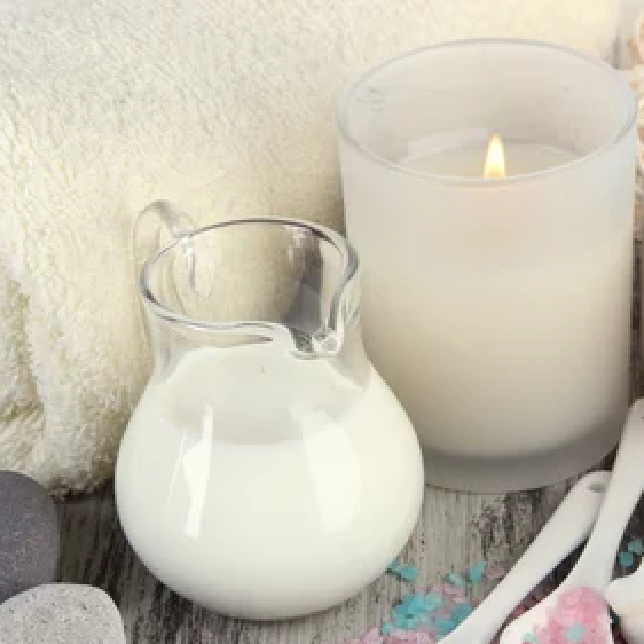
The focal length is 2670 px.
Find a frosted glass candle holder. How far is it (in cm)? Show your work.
Location: (496, 255)
Opposite edges: (477, 44), (519, 489)
Apparent size = √((519 - 477)² + (489 - 44)²) = 447 px
Physical size ≈ 12.3 cm
Distance from the camera = focal length · physical size / apparent size = 2670 · 12.3 / 447 = 73.5 cm
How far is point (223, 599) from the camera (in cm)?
70.3
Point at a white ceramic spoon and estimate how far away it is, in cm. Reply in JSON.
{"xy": [599, 551], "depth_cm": 71.4}
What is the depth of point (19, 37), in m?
0.744
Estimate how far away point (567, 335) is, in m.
0.731
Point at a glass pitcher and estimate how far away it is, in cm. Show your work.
Location: (260, 422)
Opposite edges: (232, 221), (292, 615)
Apparent size = √((292 - 232)² + (615 - 221)²) = 399 px
Physical size ≈ 10.3 cm
Distance from the camera = focal length · physical size / apparent size = 2670 · 10.3 / 399 = 68.9 cm
